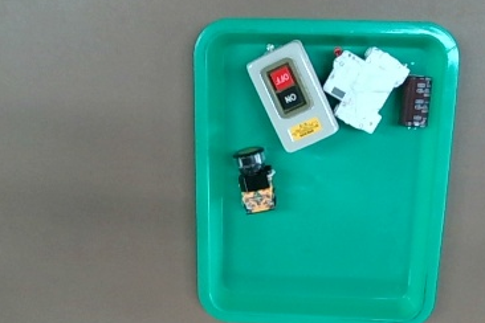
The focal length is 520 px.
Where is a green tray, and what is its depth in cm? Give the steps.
Position in the image: (322, 260)
Edges: (195, 170), (450, 177)
Size in pixels = √((450 − 195)² + (177 − 170)²) = 255 px
Real size ≈ 26.5 cm
Depth = focal length × real size / size in pixels = 520 × 26.5 / 255 = 54.0 cm
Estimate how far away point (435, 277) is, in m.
0.56
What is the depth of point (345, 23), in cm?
50.6
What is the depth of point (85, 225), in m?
0.60
